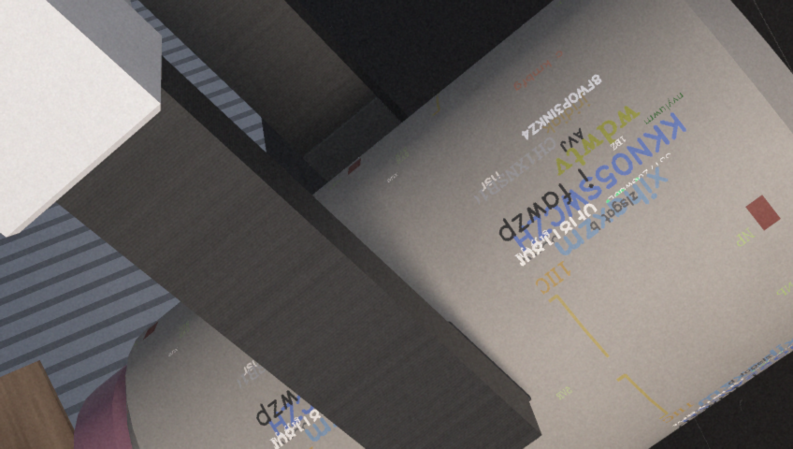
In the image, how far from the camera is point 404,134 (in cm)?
22.3

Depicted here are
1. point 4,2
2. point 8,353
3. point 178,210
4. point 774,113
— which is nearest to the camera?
point 4,2

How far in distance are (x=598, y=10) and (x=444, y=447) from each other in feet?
0.26

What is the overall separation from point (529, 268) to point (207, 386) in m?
0.07

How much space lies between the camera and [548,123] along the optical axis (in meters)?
0.20

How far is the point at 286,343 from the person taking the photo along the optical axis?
0.17 metres

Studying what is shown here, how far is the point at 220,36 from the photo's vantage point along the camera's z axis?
0.799 feet

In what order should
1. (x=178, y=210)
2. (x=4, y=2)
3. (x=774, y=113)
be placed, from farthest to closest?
(x=774, y=113), (x=178, y=210), (x=4, y=2)

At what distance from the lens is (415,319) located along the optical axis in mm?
174

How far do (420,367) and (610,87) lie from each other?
2.23 inches

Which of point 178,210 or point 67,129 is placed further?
point 178,210

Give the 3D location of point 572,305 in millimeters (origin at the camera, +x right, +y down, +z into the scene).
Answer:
(29, 13, 196)

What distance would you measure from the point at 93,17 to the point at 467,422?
0.09 meters

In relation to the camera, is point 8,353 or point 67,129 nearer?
point 67,129

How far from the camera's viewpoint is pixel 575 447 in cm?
20.9

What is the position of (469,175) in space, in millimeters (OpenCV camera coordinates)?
(13, -8, 204)

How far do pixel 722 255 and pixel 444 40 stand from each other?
11.43 inches

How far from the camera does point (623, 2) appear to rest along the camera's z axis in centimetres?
20.1

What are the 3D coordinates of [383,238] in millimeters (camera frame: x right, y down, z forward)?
(-2, 2, 209)

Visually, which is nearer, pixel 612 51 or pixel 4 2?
pixel 4 2

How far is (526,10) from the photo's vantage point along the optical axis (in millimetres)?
407

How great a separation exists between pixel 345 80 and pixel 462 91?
42 mm

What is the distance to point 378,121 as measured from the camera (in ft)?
0.85
